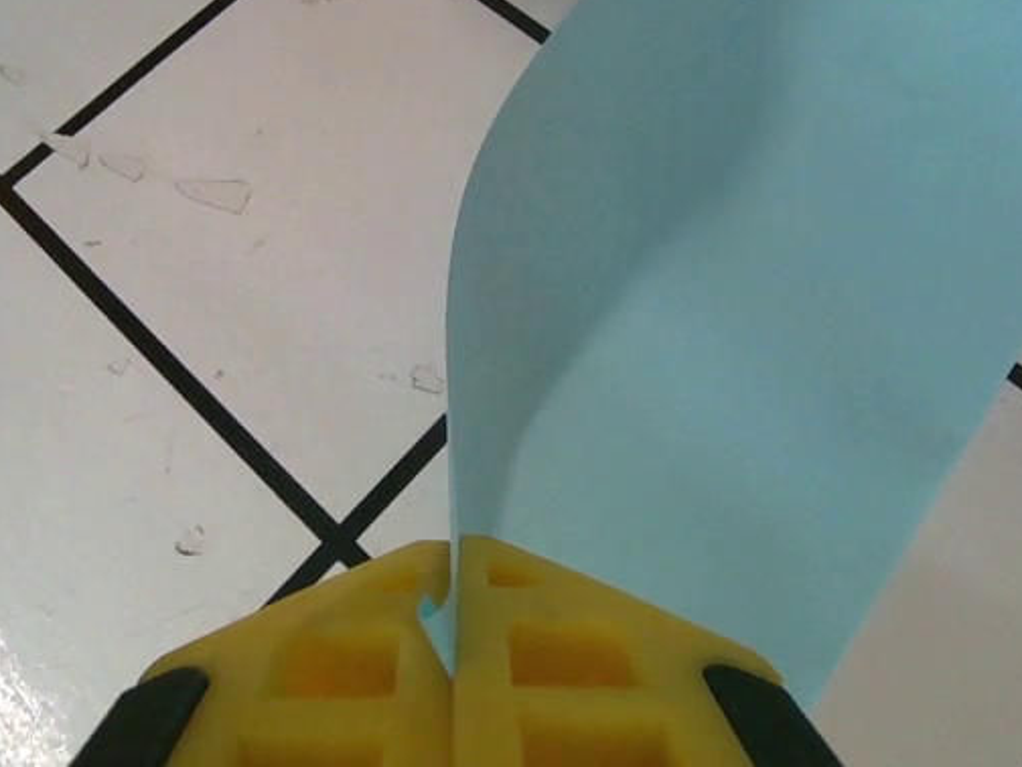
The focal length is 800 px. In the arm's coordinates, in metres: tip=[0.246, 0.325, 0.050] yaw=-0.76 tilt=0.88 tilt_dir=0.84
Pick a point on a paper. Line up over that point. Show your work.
Paper: at (767, 240)
Going straight down, the gripper lands at: (458, 599)
Gap right in the picture ≈ 0.058 m
Gap up in the picture ≈ 0.061 m
Picture right, in the arm's axes = (cos(yaw), sin(yaw)) = (cos(-0.76), sin(-0.76)) = (0.725, -0.689)
Picture up, in the arm's axes = (-sin(yaw), cos(yaw)) = (0.689, 0.725)
Move = gap right × picture right + gap up × picture up = 0.058 × (0.725, -0.689) + 0.061 × (0.689, 0.725) = (0.084, 0.004) m
Goal = tip + move = (0.246, 0.325) + (0.084, 0.004) = (0.330, 0.329) m
Length of the move = √(0.084² + 0.004²) = 0.084 m
Lined up to begin with (within 0.02 m)? 0.084 ≥ 0.02, so no
